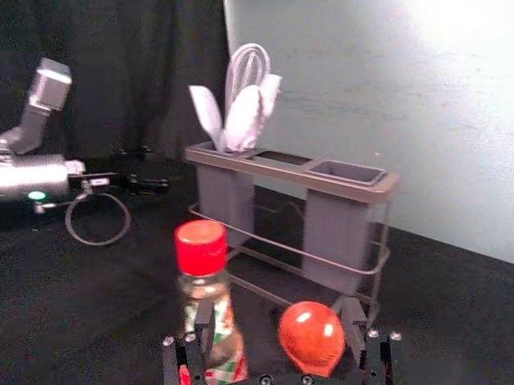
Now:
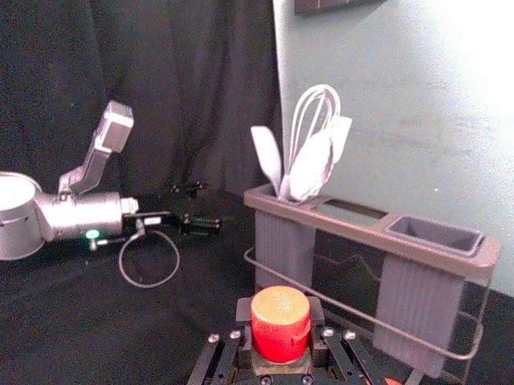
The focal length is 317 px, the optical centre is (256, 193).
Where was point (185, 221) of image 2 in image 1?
[132, 181]
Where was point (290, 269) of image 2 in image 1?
[230, 216]
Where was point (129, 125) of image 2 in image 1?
[66, 81]
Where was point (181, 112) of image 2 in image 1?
[130, 79]
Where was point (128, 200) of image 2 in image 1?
[74, 162]
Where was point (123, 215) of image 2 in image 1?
[68, 176]
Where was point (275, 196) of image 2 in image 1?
[214, 150]
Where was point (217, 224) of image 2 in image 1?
[164, 183]
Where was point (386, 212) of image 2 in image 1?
[311, 159]
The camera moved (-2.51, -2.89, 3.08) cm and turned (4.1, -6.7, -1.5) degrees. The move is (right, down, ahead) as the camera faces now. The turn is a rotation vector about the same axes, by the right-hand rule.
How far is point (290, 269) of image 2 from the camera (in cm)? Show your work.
Same point in image 1: (230, 216)
Lens distortion: small
Without the rotation = (230, 216) rotated by (-4.1, 6.7, 1.5) degrees = (266, 239)
Disparity in y = 239 - 269 = -30 px
Pixels from centre = 239 - 193 = 46 px
Depth = (focal length * move down - pixels from centre * move ahead) / disparity = (317 * (-2.89) - 46 * 3.08) / (-30) = (-916.13 - 141.68) / (-30) = -1057.81 / (-30) = 35.3 cm
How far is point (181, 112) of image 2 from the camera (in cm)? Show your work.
Same point in image 1: (130, 79)
Lens distortion: small
Without the rotation = (130, 79) rotated by (-4.1, 6.7, 1.5) degrees = (176, 105)
Disparity in y = 105 - 112 = -7 px, too small to triangulate
Estimated depth ≈ 87.8 cm
